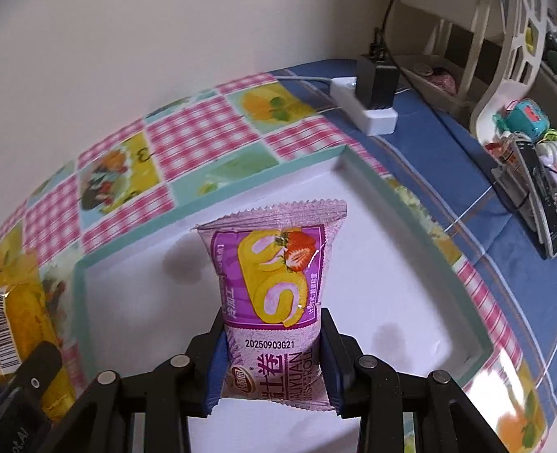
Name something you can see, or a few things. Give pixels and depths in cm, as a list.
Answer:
- purple roll-cake packet (275, 299): 8.7 cm
- white tray (348, 430): 12.7 cm

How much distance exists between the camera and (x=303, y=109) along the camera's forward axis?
0.319m

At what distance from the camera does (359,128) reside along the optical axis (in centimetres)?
29.6

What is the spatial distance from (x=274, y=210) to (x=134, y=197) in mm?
219

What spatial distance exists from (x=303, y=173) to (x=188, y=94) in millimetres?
257

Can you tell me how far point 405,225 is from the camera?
0.640 feet

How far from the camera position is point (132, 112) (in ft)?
1.028

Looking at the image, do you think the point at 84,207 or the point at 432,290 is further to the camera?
the point at 84,207

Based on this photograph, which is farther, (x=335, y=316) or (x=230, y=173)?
(x=230, y=173)

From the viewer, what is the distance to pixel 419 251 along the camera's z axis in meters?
0.186

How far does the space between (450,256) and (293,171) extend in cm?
16.7

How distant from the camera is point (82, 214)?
24.1 cm

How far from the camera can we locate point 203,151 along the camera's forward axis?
0.916ft

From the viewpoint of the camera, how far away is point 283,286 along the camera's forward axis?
0.288ft

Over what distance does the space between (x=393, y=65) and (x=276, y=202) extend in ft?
0.691

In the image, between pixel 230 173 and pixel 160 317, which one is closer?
pixel 160 317

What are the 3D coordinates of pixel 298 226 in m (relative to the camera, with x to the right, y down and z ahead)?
(0.007, 0.000, 0.096)

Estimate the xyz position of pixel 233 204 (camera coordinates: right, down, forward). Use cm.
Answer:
(-4.0, -2.0, 22.3)
